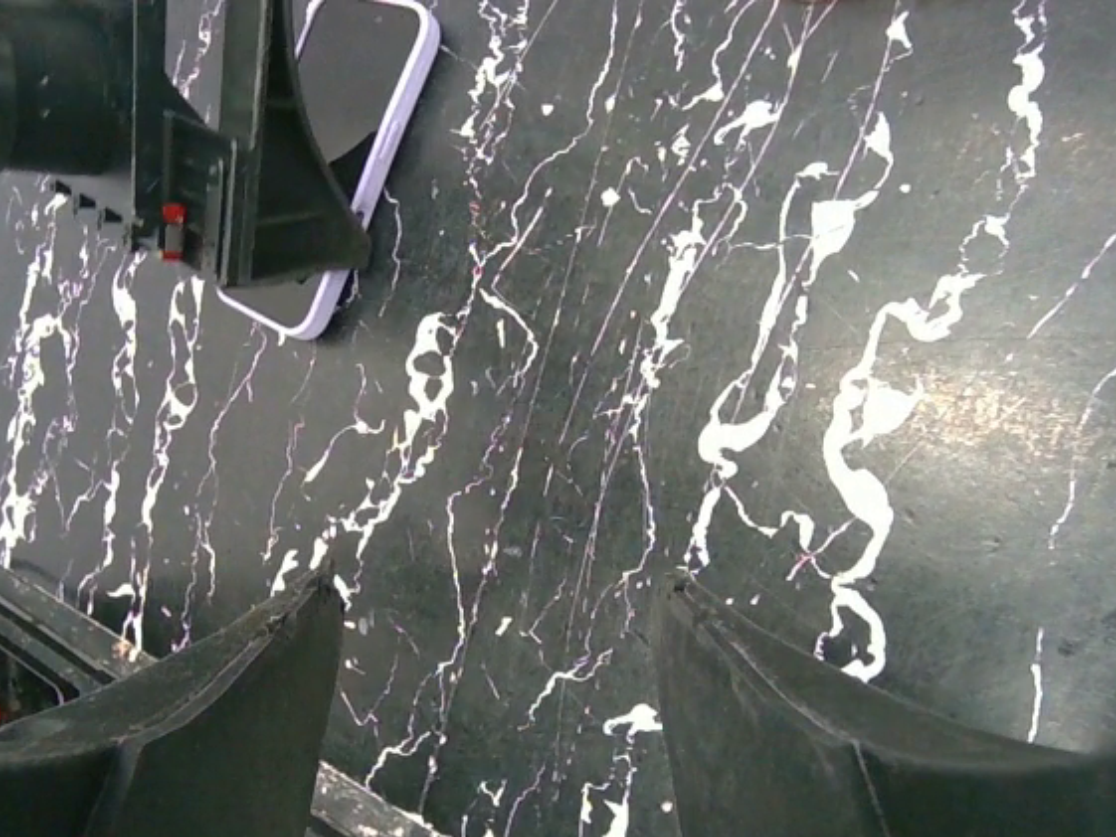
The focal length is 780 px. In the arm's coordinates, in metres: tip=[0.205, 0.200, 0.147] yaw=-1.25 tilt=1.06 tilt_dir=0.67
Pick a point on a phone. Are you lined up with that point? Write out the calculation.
Phone: pixel (353, 100)
Where the gripper would land if it went straight down: (701, 577)
Error right in the picture ≈ -0.150 m
Error up in the picture ≈ 0.212 m
Picture right, in the arm's axes = (cos(yaw), sin(yaw)) = (cos(-1.25), sin(-1.25)) = (0.315, -0.949)
Picture up, in the arm's axes = (-sin(yaw), cos(yaw)) = (0.949, 0.315)
Move = error right * picture right + error up * picture up = -0.150 * (0.315, -0.949) + 0.212 * (0.949, 0.315) = (0.154, 0.209) m
New position = tip + move = (0.205, 0.200) + (0.154, 0.209) = (0.359, 0.409) m
Distance to move = sqrt(0.154^2 + 0.209^2) = 0.260 m
Lined up (within 0.02 m)? 0.260 >= 0.02, so no
